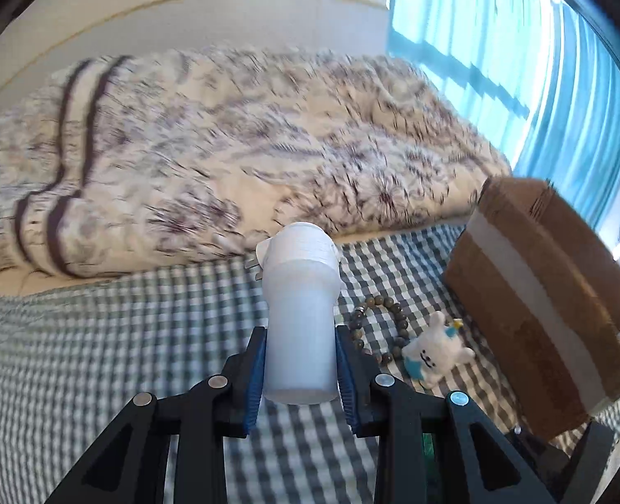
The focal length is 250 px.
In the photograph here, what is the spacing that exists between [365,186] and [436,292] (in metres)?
0.165

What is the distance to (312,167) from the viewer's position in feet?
1.055

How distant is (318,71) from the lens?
0.461 metres

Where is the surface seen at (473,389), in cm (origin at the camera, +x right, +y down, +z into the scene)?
(17.3, 13.8, 19.5)

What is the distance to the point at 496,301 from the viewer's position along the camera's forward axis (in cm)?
21.3

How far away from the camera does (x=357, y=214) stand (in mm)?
329

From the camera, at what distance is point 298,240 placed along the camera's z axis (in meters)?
0.132

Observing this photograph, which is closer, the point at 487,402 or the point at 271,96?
the point at 487,402

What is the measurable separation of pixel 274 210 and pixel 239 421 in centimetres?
26.0

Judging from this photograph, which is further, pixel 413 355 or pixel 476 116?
pixel 476 116

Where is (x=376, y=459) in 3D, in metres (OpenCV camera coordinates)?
(0.058, 0.169, 0.152)

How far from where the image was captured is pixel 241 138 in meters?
0.369

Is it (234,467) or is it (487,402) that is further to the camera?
(487,402)

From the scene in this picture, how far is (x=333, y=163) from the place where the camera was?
333 mm

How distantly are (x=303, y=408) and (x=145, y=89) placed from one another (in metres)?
0.630

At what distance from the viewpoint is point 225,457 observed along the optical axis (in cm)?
14.6

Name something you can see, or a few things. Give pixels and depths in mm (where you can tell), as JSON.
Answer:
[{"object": "ribbed cap", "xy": [300, 249], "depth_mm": 126}, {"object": "brown cardboard box", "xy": [548, 300]}, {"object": "brown bead bracelet", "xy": [375, 329]}]

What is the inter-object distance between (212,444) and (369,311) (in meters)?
0.243
